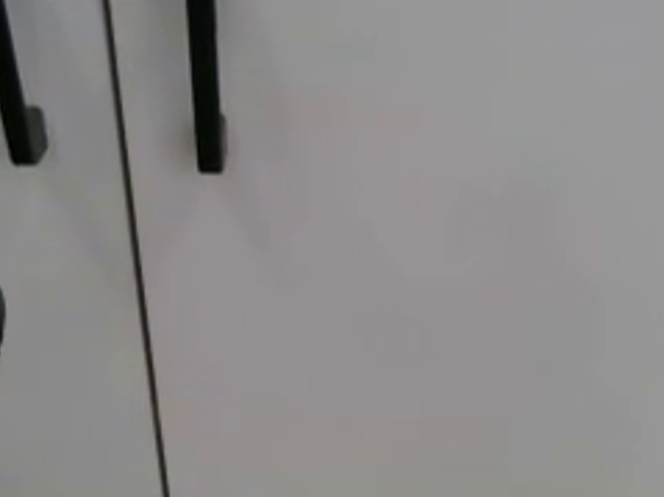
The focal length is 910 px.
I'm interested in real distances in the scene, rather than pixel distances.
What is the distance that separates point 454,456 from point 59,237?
24.8 centimetres

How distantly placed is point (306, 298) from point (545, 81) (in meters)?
0.15

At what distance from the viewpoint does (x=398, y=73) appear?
38.6 centimetres

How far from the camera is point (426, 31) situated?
376 mm

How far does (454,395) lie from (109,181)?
21.3 cm

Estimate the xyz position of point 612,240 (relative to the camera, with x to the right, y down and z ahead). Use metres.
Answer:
(0.131, -0.003, 0.435)

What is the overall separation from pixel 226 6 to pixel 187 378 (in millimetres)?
198

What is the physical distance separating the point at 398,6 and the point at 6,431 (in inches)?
12.09

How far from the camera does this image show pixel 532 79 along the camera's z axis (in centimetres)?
39.0

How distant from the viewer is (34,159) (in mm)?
379

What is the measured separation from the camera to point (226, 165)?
405 millimetres

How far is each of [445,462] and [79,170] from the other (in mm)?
260

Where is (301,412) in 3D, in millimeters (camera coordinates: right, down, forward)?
(-17, 90, 485)

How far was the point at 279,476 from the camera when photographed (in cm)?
51.1

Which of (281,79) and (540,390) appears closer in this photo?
(281,79)

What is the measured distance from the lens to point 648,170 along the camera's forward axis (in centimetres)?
41.6

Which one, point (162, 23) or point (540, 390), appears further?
point (540, 390)

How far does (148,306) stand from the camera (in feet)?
1.46

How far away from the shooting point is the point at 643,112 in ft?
1.31

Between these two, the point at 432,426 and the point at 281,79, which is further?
the point at 432,426

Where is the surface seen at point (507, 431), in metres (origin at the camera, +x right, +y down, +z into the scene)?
(0.096, 0.103, 0.499)
